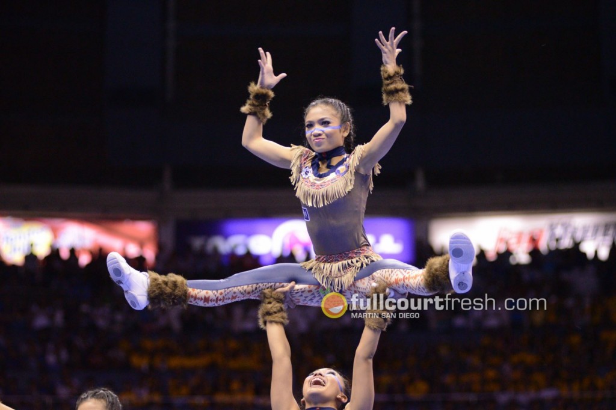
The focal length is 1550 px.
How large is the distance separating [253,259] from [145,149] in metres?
2.43

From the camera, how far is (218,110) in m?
24.2

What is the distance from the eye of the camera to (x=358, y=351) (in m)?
7.58

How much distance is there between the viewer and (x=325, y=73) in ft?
86.3

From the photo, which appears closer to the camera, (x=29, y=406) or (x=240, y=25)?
(x=29, y=406)

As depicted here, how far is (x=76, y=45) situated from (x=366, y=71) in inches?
209

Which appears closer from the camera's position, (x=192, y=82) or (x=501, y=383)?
(x=501, y=383)

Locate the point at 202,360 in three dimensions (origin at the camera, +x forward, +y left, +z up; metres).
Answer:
(18.87, 1.29, -1.89)

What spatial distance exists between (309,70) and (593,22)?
4807 mm

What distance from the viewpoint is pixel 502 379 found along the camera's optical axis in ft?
58.1

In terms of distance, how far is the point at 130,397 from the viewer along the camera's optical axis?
16.4m

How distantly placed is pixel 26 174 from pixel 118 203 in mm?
1771

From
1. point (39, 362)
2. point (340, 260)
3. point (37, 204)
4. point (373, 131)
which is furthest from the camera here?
point (37, 204)

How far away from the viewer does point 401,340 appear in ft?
66.2

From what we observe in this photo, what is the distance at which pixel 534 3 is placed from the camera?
1019 inches

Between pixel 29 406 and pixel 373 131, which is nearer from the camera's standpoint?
pixel 29 406

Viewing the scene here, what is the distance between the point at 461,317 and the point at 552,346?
7.14 feet

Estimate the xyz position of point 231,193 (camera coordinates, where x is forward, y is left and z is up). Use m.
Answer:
(27.55, 1.36, 0.21)

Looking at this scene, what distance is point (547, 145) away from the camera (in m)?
23.4

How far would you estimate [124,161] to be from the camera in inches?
933

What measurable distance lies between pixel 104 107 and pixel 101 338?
5.48 metres

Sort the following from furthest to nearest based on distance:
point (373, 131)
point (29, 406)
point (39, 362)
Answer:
point (373, 131), point (39, 362), point (29, 406)

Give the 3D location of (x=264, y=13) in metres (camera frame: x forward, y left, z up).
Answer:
(26.53, 0.74, 3.28)
